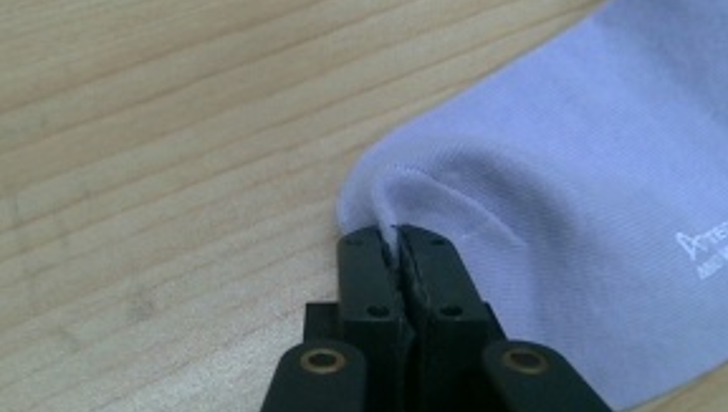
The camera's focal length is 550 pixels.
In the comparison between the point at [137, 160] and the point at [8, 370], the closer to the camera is the point at [8, 370].
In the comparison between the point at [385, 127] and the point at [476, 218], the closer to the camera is the point at [476, 218].
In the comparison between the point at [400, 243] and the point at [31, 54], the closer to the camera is the point at [400, 243].
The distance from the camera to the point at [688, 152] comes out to 114 mm.
